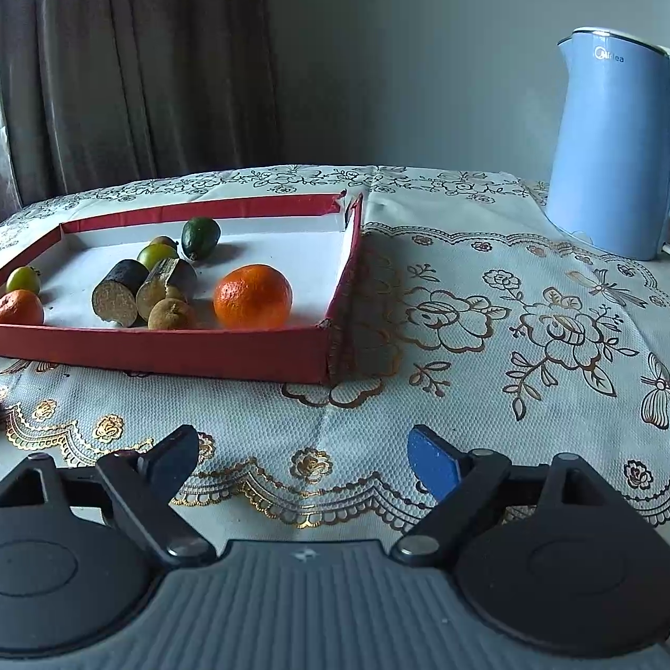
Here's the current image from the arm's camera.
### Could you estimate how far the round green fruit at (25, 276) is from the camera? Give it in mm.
Depth: 275 millimeters.

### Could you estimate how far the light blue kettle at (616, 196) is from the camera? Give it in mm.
Depth: 270 millimeters.

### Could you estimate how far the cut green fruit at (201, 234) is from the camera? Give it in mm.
Depth: 300 millimeters.

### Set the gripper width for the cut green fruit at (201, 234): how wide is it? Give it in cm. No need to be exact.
Around 3 centimeters across.

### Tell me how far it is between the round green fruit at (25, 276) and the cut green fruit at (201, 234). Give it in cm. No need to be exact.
About 16 centimeters apart.

